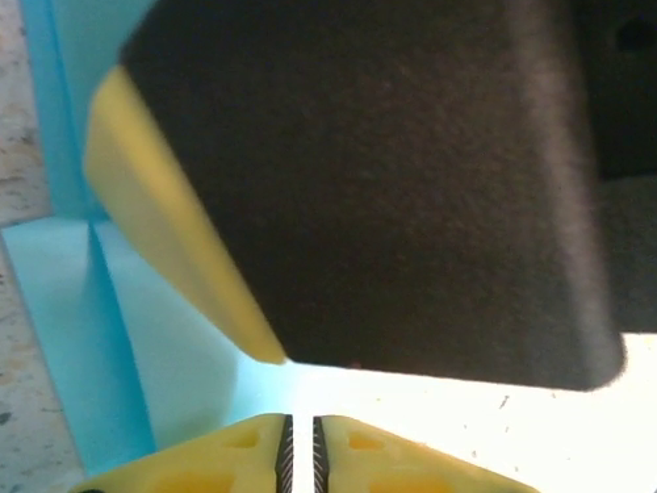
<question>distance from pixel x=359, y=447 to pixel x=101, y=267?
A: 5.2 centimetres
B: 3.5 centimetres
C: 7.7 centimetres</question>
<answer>A</answer>
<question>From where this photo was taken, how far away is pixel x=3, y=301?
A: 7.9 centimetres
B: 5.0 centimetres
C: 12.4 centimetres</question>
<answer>A</answer>
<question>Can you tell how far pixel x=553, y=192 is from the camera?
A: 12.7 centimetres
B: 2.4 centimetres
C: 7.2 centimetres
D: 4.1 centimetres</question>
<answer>D</answer>
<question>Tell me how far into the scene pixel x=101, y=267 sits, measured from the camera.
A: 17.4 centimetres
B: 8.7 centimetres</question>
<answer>B</answer>
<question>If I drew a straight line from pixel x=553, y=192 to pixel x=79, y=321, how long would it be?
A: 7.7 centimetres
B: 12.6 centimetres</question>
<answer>A</answer>
